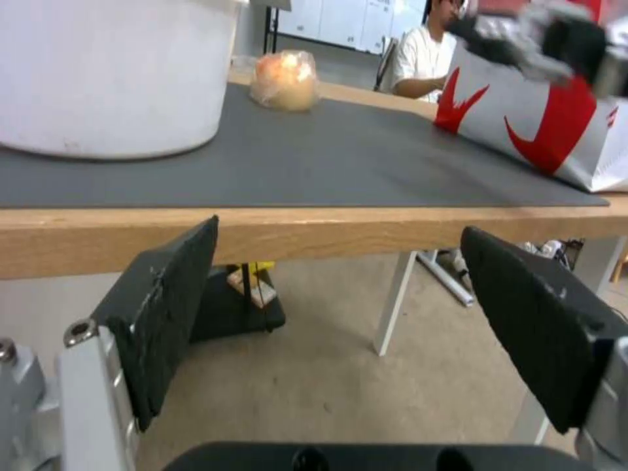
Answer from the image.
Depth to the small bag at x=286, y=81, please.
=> Seen from the camera, the small bag at x=286, y=81 lies at a depth of 17.3 in.
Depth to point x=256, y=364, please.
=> Seen from the camera, point x=256, y=364 lies at a depth of 46.1 in.
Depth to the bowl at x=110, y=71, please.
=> Seen from the camera, the bowl at x=110, y=71 lies at a depth of 7.4 in.
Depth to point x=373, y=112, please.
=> Seen from the camera, point x=373, y=112 lies at a depth of 23.5 in.
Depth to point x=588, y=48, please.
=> Seen from the camera, point x=588, y=48 lies at a depth of 10.4 in.
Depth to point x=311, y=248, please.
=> Seen from the camera, point x=311, y=248 lies at a depth of 8.9 in.
